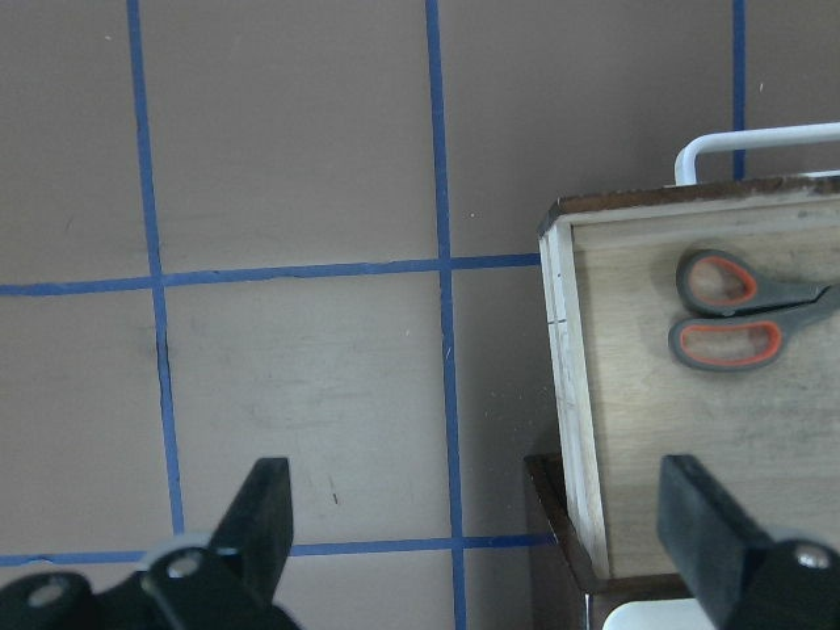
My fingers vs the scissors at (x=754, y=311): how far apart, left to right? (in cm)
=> Right by 18.9 cm.
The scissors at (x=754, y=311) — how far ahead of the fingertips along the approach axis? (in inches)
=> 9.4 in.
